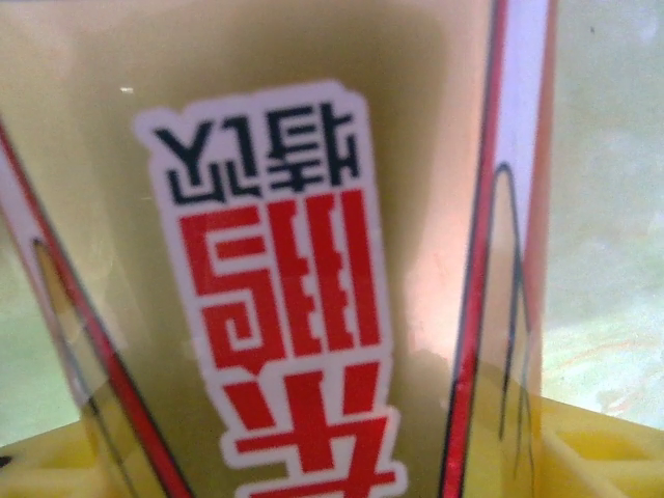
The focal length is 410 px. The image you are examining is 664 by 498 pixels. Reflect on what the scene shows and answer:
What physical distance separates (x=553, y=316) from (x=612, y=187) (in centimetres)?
3.6

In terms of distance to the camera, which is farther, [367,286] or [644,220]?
[644,220]

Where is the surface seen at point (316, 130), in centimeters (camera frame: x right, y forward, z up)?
(-0.2, 4.8, 1.4)

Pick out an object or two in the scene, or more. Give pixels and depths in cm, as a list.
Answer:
- red-lettered bottle (280, 301): 5.1 cm

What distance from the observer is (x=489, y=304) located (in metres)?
0.06

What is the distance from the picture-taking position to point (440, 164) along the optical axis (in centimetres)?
5.1

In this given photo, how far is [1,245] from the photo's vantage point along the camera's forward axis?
3.74 inches

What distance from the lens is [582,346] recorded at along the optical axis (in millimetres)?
109

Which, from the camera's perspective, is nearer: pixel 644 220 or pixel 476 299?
pixel 476 299

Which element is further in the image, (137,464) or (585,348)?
(585,348)

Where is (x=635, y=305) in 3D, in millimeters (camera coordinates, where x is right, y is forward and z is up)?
(81, 107, -15)

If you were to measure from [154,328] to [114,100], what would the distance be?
2.8 centimetres

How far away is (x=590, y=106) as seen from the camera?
0.10 m

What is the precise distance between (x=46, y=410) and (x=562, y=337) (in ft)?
0.46

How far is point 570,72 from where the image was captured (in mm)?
93

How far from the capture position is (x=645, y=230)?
0.10 m

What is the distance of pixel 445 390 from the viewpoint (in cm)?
5.6

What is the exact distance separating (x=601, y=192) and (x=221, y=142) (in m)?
0.10
